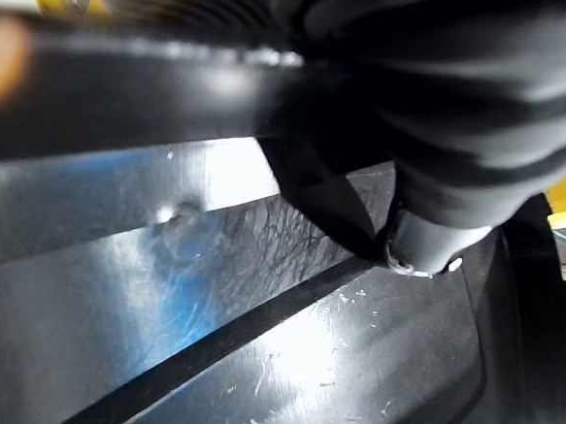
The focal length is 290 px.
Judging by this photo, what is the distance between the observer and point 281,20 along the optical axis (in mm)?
69

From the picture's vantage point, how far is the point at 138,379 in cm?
7.7

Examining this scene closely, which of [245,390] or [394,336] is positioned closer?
[245,390]

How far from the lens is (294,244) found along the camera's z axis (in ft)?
0.336

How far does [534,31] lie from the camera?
0.133 ft

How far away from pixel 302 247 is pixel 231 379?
48 mm

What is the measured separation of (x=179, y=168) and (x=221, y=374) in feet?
0.203

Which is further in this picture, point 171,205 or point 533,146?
point 171,205

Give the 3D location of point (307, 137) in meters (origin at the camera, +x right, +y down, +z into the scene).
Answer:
(0.007, -0.021, 0.082)

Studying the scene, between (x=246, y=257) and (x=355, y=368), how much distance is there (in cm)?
7.7

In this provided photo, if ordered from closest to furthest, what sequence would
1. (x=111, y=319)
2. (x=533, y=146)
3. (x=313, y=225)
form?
(x=533, y=146) → (x=111, y=319) → (x=313, y=225)

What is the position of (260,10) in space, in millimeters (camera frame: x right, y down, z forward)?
(-5, -46, 70)

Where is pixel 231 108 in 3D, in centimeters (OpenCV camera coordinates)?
(-1.2, -2.4, 6.9)

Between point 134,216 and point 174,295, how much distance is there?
2.5cm

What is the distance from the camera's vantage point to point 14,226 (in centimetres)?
6.3

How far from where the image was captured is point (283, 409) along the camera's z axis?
103 millimetres

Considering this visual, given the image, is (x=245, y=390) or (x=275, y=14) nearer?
(x=275, y=14)

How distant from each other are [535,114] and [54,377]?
115 millimetres

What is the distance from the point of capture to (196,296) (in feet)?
0.280

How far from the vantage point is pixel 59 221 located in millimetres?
68

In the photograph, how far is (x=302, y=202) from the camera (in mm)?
92

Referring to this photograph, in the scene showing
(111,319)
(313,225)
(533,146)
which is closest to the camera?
(533,146)

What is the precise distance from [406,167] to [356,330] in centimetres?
8.2
